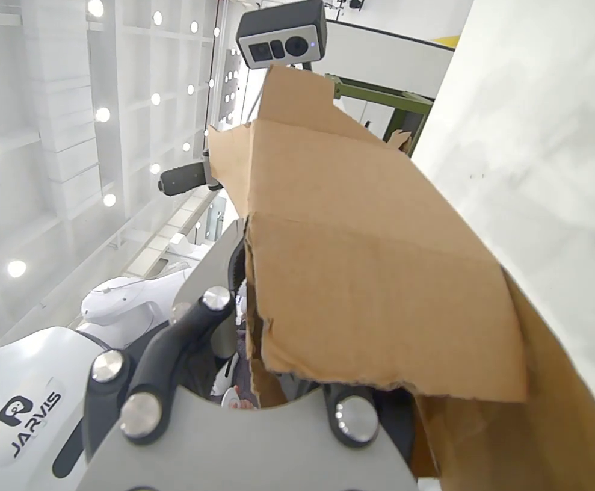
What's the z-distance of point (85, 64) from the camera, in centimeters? 356.5 centimeters
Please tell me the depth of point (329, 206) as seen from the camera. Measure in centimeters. 9.6 centimeters
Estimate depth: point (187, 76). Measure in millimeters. 5836 millimeters
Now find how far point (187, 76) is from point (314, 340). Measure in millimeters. 7392 millimeters
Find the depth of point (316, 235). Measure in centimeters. 8.6 centimeters
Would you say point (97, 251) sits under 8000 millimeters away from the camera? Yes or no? yes
